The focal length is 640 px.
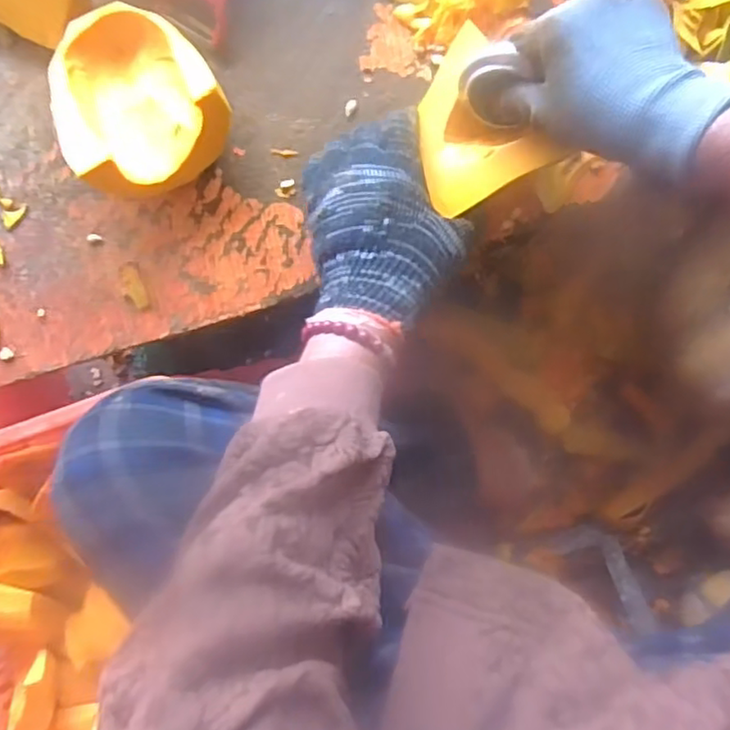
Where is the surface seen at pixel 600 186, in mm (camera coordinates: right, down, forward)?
(170, -129, 437)

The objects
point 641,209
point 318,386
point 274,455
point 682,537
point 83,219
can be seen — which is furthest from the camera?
point 682,537

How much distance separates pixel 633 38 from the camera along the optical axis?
0.32 meters

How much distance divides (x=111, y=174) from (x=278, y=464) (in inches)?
9.92

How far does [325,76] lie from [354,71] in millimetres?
22

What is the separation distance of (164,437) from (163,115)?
247 mm

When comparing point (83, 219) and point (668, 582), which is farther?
point (668, 582)

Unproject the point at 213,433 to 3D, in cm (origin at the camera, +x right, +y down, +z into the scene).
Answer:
(-8.7, 3.8, 38.2)

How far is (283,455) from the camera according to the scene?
333mm

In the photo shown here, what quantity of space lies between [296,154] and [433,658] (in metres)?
0.35

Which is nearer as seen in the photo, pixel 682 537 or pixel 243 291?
pixel 243 291

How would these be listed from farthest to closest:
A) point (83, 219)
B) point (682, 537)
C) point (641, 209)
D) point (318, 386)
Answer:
point (682, 537), point (641, 209), point (83, 219), point (318, 386)

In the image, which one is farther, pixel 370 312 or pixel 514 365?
pixel 514 365

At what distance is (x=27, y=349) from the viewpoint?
0.54 meters

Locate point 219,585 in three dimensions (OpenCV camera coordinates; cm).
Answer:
(-6.0, 9.2, 28.2)

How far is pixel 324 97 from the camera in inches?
18.51

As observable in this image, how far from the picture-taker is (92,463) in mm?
357

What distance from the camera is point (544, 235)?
0.69 metres

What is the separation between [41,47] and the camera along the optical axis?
1.656 feet

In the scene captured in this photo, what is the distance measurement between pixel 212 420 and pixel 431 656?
182 mm

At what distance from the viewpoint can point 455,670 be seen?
0.36 meters

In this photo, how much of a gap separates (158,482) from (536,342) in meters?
0.46

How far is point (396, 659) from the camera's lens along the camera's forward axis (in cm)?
36.8
